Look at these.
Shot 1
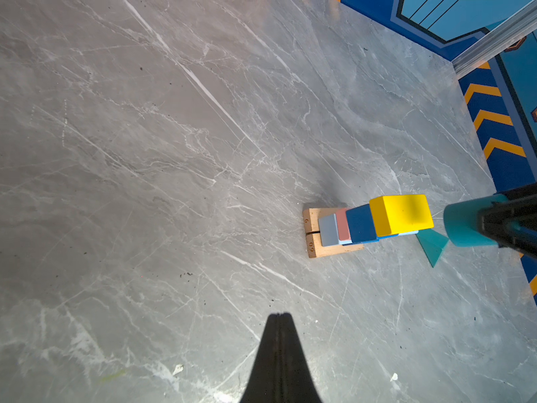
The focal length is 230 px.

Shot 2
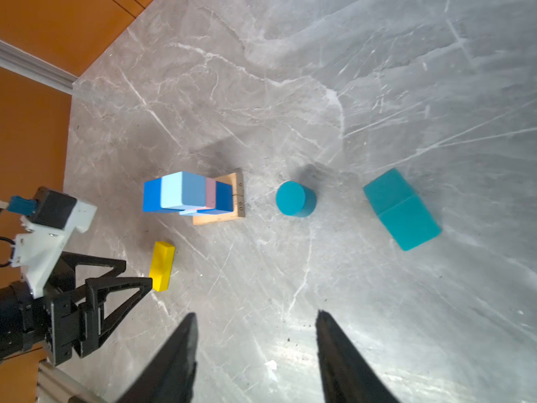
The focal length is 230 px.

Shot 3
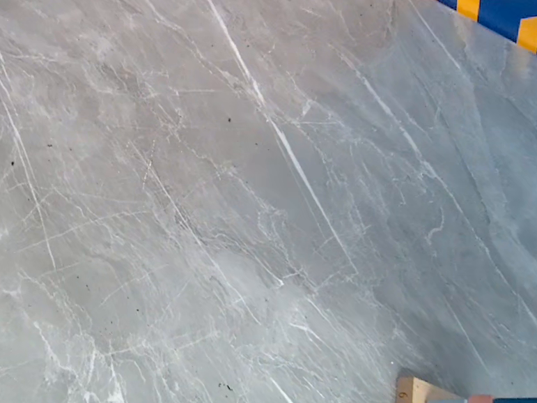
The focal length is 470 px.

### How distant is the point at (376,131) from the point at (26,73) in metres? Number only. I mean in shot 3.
0.311

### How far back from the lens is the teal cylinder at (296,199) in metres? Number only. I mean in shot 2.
0.206

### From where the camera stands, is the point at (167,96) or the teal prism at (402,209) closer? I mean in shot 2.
teal prism at (402,209)

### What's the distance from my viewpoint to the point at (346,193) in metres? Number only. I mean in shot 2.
0.214

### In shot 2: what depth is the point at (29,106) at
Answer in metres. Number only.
0.574

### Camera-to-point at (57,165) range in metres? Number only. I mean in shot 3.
0.302

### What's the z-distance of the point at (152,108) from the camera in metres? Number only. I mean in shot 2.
0.399

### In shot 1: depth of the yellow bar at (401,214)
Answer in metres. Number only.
0.184

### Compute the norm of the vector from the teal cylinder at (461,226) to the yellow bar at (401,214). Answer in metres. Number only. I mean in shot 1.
0.042

